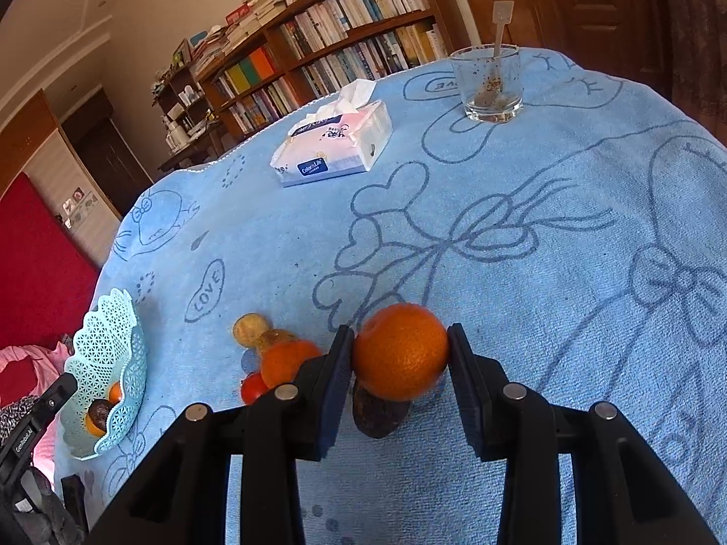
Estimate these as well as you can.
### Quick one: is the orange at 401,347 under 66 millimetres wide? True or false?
True

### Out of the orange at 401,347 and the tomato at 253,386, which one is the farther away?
The tomato

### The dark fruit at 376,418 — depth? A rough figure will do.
About 127 millimetres

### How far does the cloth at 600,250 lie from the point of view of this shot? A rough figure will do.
About 162 millimetres

